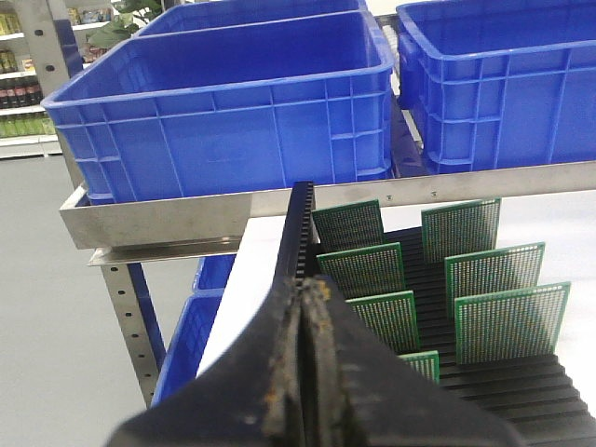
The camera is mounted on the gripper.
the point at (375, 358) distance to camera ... 79 mm
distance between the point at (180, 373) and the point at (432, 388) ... 920 mm
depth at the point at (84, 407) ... 1327 mm
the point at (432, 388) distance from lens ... 69 mm
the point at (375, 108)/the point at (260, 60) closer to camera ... The point at (375, 108)
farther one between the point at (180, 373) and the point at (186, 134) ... The point at (180, 373)
